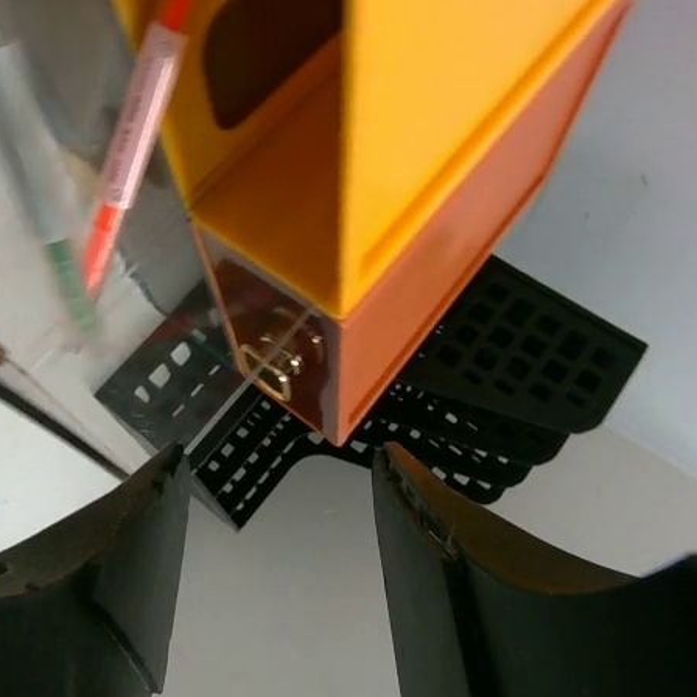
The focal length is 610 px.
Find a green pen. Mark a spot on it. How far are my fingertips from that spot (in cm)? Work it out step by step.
Where the fingertips would meet: at (277, 449), depth ≈ 14.9 cm
Green pen: at (27, 142), depth ≈ 25.1 cm
Forward = object depth − fingertip depth = 25.1 − 14.9 = 10.2 cm
Right of the fingertips ≈ -10.5 cm
Down from the fingertips ≈ -11.0 cm
Total distance = √(forward² + right² + down²) = √(10.2² + (-10.5)² + (-11.0)²) = 18.3 cm
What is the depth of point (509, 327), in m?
0.414
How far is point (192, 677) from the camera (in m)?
0.627
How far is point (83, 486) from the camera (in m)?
0.479
